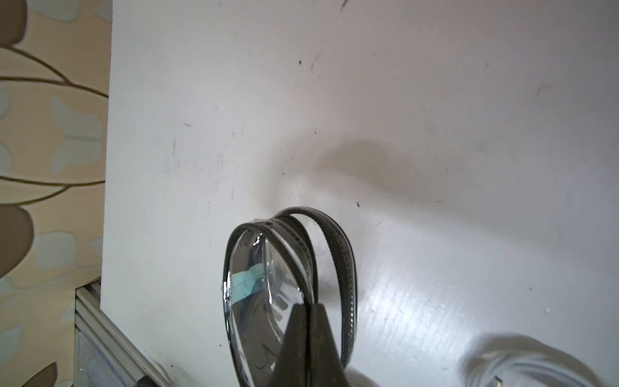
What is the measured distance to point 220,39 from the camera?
199 millimetres

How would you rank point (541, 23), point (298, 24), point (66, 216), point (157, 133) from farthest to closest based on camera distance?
point (66, 216) → point (157, 133) → point (298, 24) → point (541, 23)

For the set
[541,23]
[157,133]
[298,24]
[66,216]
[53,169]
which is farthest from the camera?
[66,216]

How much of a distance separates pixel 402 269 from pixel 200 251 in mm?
204

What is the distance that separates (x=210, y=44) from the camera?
0.674ft

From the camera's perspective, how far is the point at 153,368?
0.303 meters

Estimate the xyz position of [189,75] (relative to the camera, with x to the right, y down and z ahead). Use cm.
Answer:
(-12.2, -11.3, 22.1)

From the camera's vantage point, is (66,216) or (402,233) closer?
(402,233)

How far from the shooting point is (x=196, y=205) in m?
0.234

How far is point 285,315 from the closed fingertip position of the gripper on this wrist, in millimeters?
60

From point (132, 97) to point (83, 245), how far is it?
27.8 centimetres

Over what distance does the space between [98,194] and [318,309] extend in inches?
18.06

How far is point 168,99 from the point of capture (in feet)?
0.785

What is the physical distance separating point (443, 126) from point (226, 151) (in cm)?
17.8

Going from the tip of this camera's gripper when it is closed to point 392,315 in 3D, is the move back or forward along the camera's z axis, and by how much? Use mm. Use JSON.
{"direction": "forward", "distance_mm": 59}

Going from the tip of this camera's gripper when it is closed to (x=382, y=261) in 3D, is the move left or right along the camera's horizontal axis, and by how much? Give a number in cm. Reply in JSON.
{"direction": "right", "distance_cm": 5.2}

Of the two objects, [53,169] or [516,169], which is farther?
[53,169]

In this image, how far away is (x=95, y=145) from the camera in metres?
0.342

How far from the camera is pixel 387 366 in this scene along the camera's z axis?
159 millimetres

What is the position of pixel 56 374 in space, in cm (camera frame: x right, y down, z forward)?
(-47.1, 31.7, 40.2)

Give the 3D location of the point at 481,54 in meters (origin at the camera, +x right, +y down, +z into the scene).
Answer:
(0.096, -0.072, 0.120)

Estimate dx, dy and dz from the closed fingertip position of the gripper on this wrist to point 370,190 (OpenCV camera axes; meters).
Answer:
(0.043, -0.052, 0.058)

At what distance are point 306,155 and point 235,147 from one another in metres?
0.075

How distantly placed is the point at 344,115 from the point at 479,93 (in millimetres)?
78

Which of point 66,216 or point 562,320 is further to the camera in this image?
point 66,216

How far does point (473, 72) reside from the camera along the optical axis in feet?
0.401

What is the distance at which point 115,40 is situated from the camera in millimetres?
276
